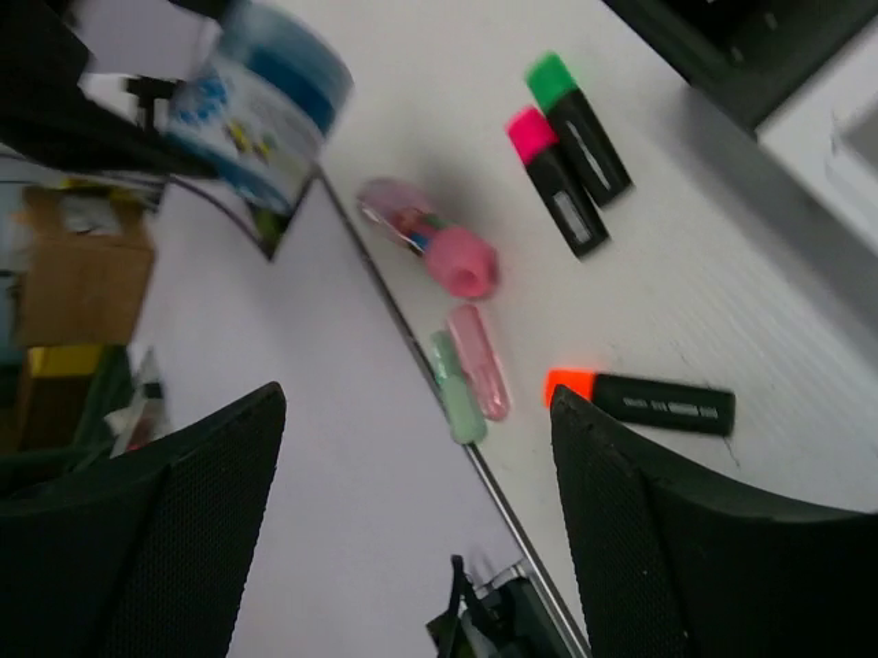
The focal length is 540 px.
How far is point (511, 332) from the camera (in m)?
0.371
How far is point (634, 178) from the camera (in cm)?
30.9
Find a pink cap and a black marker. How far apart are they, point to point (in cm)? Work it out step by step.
Pink cap: pixel (531, 136), depth ≈ 34.2 cm
Black marker: pixel (574, 213), depth ≈ 32.4 cm
Gap in the image plane ≈ 5.8 cm
Depth gap = 34.2 - 32.4 = 1.8 cm
Straight-line distance = √(gap in the image plane² + depth gap²) = √(5.8² + 1.8²) = 6.1 cm
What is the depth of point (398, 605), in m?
0.447
